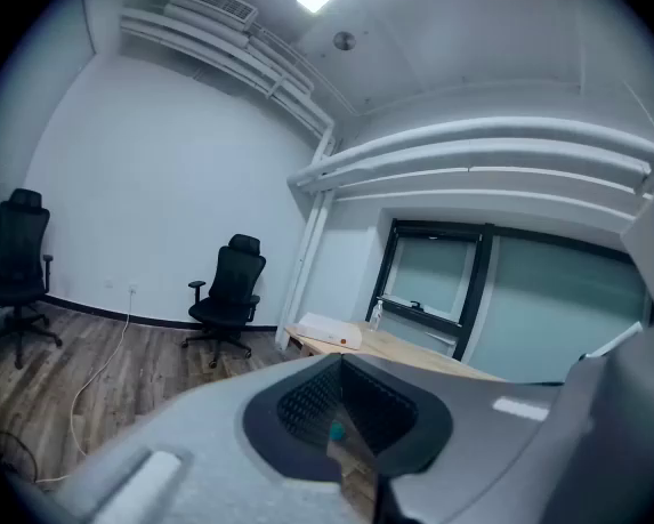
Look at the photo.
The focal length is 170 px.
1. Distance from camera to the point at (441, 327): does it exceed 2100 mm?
Nope
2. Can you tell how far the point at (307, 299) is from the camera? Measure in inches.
That's 84.8 in.
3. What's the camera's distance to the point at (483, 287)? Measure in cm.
The point at (483, 287) sits about 102.1 cm away.
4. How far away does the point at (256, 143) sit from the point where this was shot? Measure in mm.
1796 mm, roughly.
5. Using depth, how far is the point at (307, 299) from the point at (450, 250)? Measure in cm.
Close to 169.8 cm.
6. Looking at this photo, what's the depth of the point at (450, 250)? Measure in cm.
Estimated at 136.3 cm.
